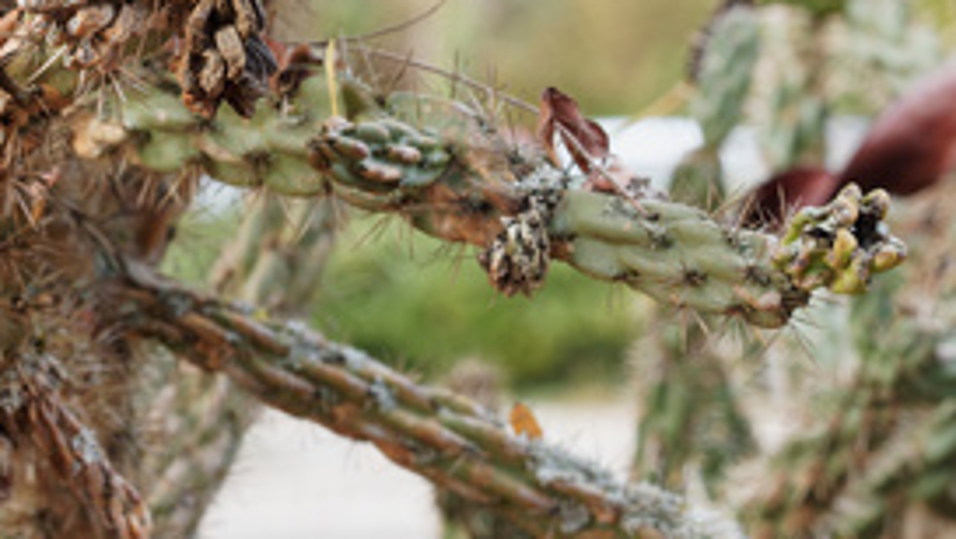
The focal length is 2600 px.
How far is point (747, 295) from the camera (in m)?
0.543
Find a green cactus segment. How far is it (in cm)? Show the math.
Pixel: (516, 208)
Endpoints: (124, 117), (894, 264)
Size in the image = √((894 - 124)² + (264 - 117)²) = 784 px
True size ≈ 16.9 cm
Distance = focal length × true size / size in the image = 2600 × 16.9 / 784 = 56.0 cm
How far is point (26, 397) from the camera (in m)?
0.635
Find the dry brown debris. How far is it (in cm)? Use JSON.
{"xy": [222, 40], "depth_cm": 51.8}
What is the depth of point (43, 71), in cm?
55.6
